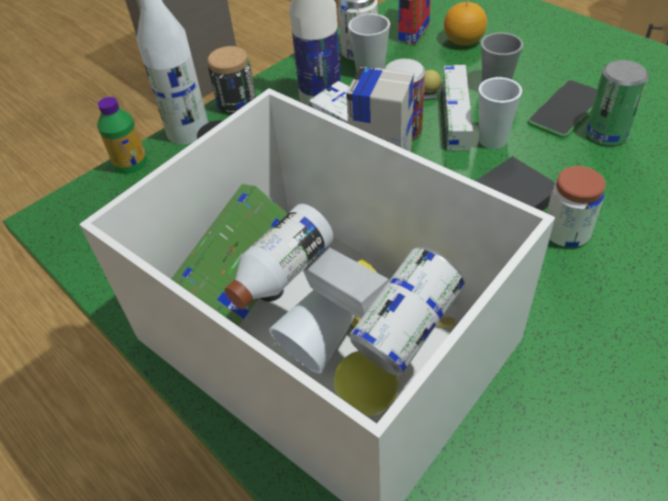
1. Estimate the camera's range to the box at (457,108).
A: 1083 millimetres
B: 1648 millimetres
A
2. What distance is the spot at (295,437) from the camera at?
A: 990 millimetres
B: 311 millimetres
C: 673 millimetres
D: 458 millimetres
C
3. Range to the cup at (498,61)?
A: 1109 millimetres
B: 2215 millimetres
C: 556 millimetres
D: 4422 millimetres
A
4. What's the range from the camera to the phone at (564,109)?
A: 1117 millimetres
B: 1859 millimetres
A
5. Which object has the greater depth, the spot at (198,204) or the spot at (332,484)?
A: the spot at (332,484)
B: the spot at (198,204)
B
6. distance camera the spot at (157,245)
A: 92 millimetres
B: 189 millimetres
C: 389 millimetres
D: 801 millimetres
D
